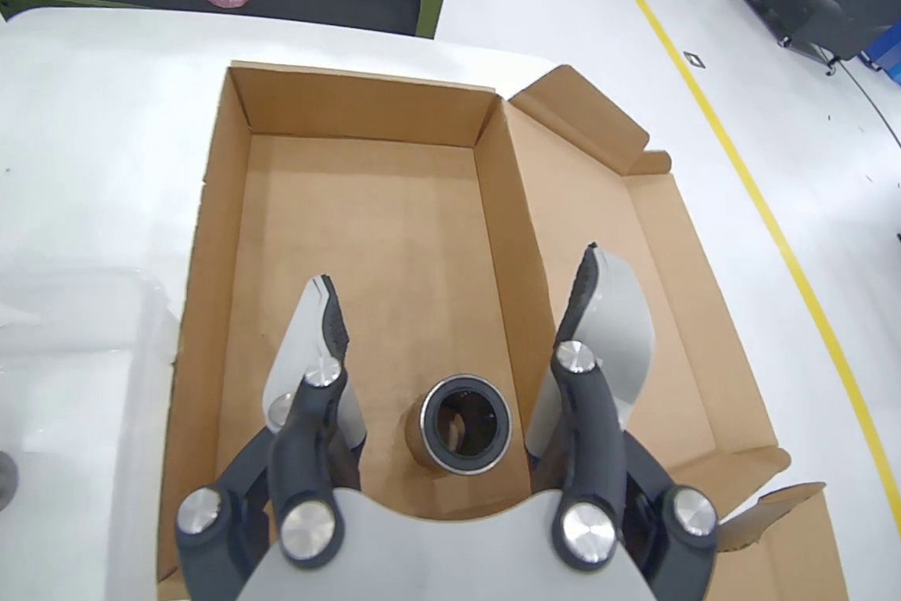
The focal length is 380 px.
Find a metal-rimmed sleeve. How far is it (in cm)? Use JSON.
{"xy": [463, 423], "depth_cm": 24.1}
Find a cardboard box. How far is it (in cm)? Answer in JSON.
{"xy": [364, 110], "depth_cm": 31.2}
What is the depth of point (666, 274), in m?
0.391
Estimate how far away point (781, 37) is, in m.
2.506
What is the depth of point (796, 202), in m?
1.654
